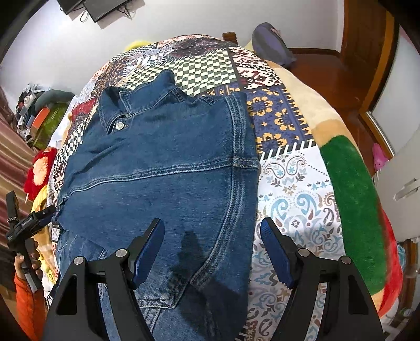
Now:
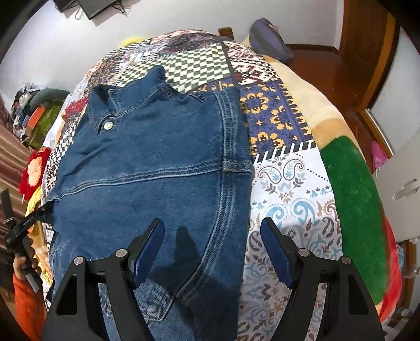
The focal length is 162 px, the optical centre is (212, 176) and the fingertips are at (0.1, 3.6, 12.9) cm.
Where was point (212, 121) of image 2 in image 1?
[222, 122]
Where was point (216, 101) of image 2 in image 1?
[226, 104]
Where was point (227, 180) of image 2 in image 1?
[237, 175]
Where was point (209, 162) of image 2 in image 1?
[220, 159]
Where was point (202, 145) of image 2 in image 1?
[213, 144]
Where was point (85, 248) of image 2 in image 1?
[97, 241]
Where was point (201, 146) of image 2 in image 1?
[212, 145]
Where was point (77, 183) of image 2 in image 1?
[88, 180]
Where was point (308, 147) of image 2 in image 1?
[309, 145]
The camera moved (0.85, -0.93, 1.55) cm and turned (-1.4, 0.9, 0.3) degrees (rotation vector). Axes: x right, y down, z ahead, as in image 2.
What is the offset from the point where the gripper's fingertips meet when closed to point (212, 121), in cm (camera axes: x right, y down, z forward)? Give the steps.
Match in image 1: (222, 122)
Lens distortion: small
With the camera's turn undone = (222, 122) rotated by (1.4, -0.9, -0.3) degrees = (219, 118)
Disparity in x = 219 - 212 = 7 px, too small to triangulate
Depth ≈ 17.6 cm
Right of the camera ≈ 0.0 cm
Down from the camera ≈ -6.2 cm
Offset = (right, down, depth) - fingertips = (0.0, -6.2, 17.6) - (0.1, 3.6, 12.9) = (-0.1, -9.8, 4.7) cm
Between the fingers? no
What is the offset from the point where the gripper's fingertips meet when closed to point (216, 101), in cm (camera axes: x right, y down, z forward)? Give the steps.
Match in image 1: (226, 104)
Lens distortion: small
With the camera's turn undone = (226, 104) rotated by (1.4, -0.9, -0.3) degrees = (223, 99)
Disparity in x = 223 - 216 = 7 px, too small to triangulate
Depth ≈ 18.6 cm
Right of the camera ≈ 0.5 cm
Down from the camera ≈ -9.3 cm
Offset = (right, down, depth) - fingertips = (0.5, -9.3, 18.6) - (0.1, 3.6, 12.9) = (0.4, -12.9, 5.7) cm
Between the fingers? no
